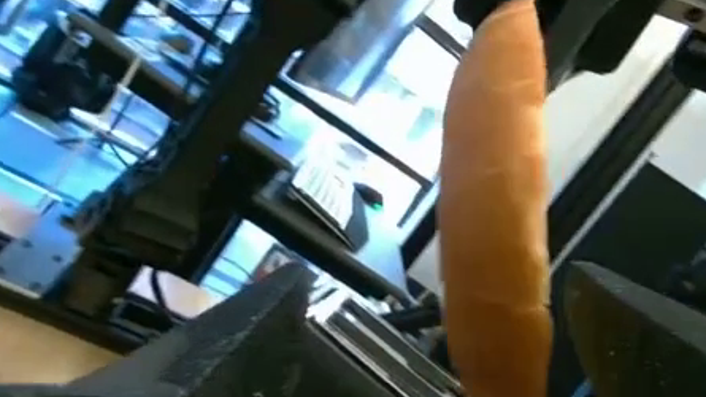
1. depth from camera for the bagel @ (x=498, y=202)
Its depth is about 10 centimeters.
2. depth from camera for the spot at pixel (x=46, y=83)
Its depth is about 280 centimeters.
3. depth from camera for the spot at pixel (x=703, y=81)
Its depth is about 20 centimeters.
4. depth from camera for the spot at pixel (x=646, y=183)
Its depth is about 257 centimeters.
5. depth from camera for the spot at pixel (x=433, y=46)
Its depth is about 336 centimeters.
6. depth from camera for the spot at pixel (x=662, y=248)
Its depth is about 252 centimeters.
